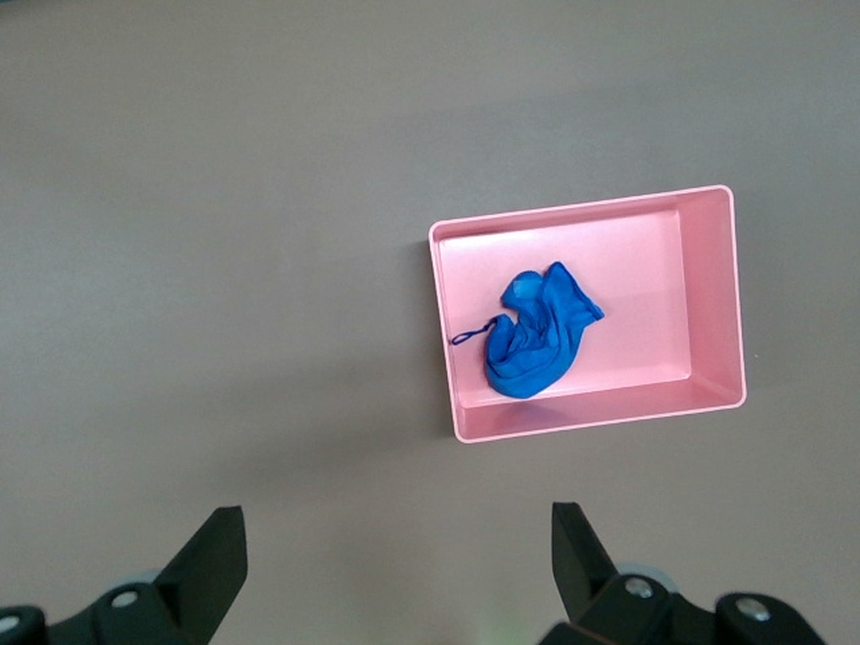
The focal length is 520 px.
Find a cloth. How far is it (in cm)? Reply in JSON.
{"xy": [538, 336], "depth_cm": 62.8}
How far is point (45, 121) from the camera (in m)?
0.623
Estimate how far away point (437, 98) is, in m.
0.620
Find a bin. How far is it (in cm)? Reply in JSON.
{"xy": [712, 309], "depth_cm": 59.3}
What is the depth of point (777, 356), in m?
0.657
